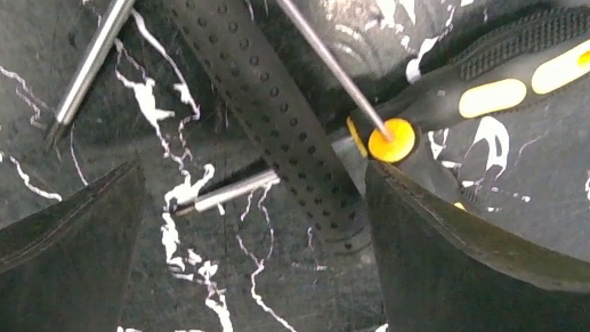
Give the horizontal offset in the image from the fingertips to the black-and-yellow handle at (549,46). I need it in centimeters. 8.7cm right
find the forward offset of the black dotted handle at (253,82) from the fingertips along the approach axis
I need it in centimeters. 1.1cm
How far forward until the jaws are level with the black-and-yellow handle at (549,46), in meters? 0.024m
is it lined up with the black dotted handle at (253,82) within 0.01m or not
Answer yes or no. no
